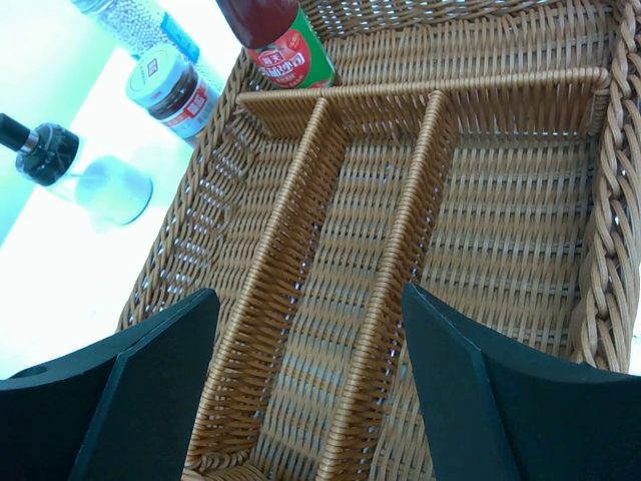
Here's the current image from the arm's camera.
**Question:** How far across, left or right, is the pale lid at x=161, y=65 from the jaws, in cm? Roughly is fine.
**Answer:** Around 13 cm to the left.

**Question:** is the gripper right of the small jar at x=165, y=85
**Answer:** yes

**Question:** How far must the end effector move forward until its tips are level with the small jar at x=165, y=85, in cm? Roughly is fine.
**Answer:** Approximately 24 cm.

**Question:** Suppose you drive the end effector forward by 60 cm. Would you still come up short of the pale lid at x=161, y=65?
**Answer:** no

